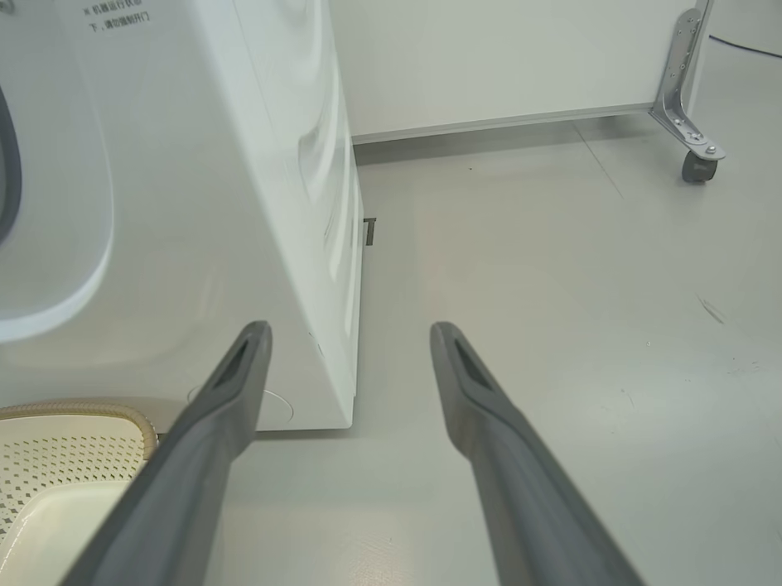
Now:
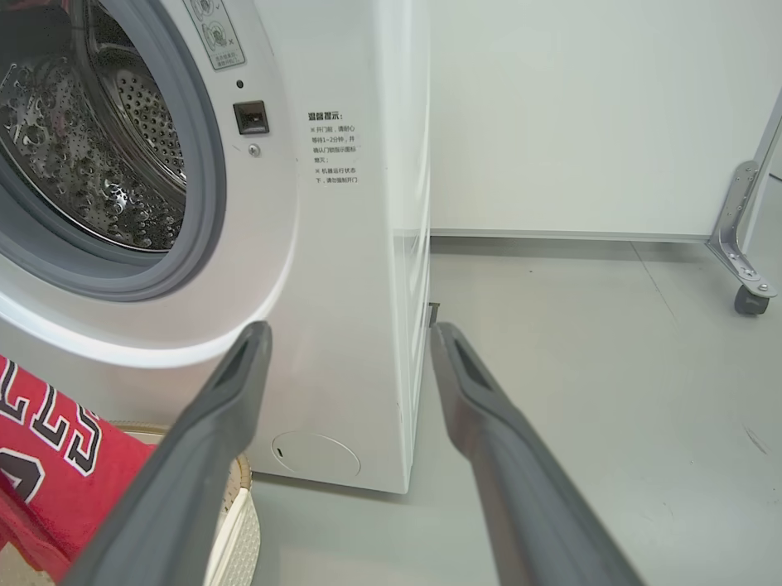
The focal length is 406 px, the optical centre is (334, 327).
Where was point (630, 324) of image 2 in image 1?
[576, 210]
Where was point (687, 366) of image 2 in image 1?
[637, 246]
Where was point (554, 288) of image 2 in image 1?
[495, 183]
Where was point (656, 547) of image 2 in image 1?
[617, 444]
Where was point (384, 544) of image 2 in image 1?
[331, 488]
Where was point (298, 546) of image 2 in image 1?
[239, 507]
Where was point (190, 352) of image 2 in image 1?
[46, 316]
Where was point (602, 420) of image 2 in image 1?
[553, 318]
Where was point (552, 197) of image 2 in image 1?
[483, 77]
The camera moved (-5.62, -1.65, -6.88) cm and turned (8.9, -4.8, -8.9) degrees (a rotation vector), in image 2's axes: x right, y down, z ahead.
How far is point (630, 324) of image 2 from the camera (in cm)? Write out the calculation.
In image 1: (576, 210)
Lens distortion: small
Without the rotation = (576, 210) rotated by (-8.9, 4.8, 8.9) degrees = (629, 313)
Parallax in y = 313 − 324 = -11 px
Pixels from centre = 313 − 327 = -14 px
Depth = (focal length × move down − pixels from centre × move ahead) / parallax = (406 × (-1.65) − (-14) × (-6.88)) / (-11) = (-669.9 − 96.32) / (-11) = -766.22 / (-11) = 69.7 cm
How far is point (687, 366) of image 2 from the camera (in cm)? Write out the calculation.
In image 1: (637, 246)
Lens distortion: too large to triangulate
Estimated depth ≈ 59.1 cm
